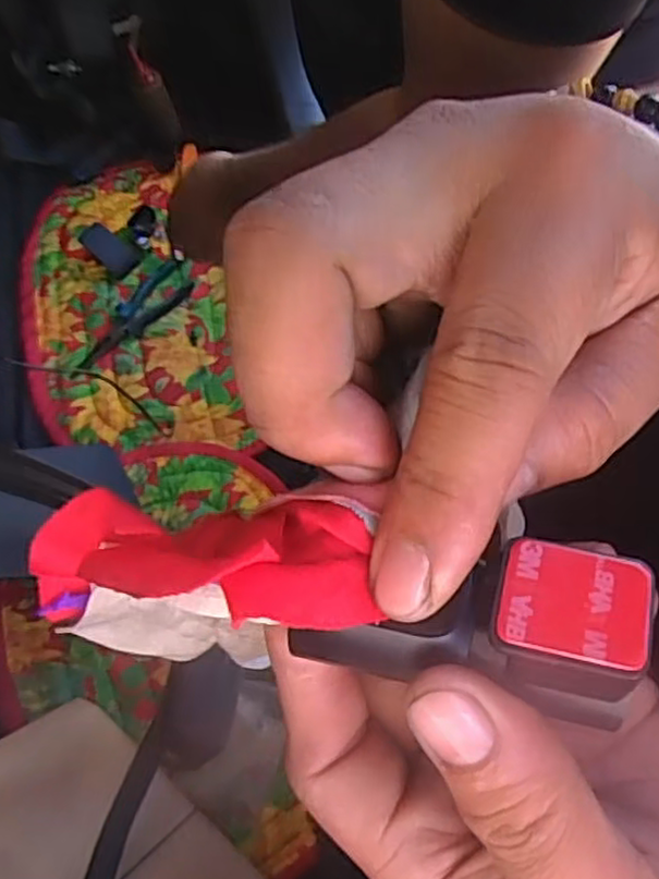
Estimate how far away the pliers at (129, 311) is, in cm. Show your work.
Edge pixels: (79, 372), (189, 280)
Actual size across the line of sight ≈ 18.3 cm
Size in the image = √((189 - 79)² + (372 - 280)²) = 143 px
Focal length ≈ 740 px
Depth = focal length × actual size / size in the image = 740 × 18.3 / 143 = 94.7 cm
